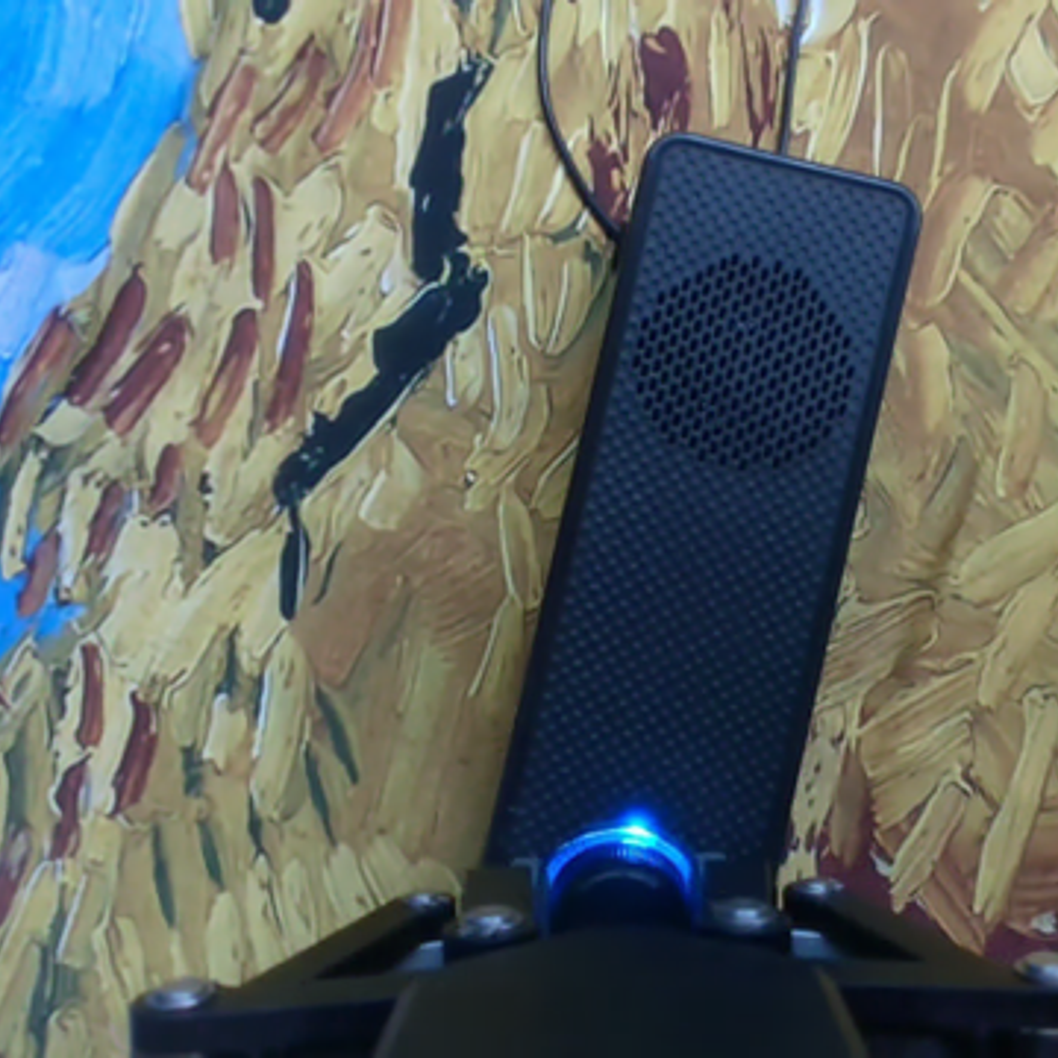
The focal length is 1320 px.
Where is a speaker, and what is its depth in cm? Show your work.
Pixel: (765, 251)
Endpoints: (571, 494), (844, 555)
Size in pixels = √((844 − 571)² + (555 − 494)²) = 280 px
True size ≈ 5.6 cm
Distance = focal length × true size ÷ size in pixels = 1320 × 5.6 ÷ 280 = 26.4 cm
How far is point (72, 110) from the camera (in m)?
0.303
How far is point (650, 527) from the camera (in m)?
0.264
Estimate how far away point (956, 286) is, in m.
0.329
